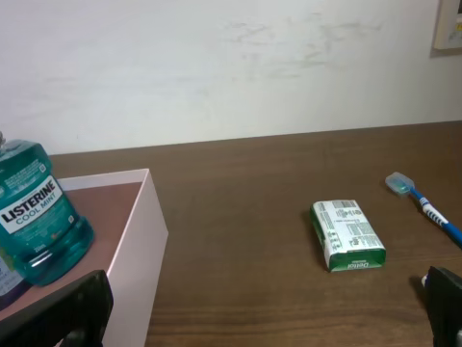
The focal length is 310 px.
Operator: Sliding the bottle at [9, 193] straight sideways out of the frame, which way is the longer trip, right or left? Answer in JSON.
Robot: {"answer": "right"}
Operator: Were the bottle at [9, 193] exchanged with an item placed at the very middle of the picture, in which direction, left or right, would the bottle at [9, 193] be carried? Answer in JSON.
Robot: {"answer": "right"}
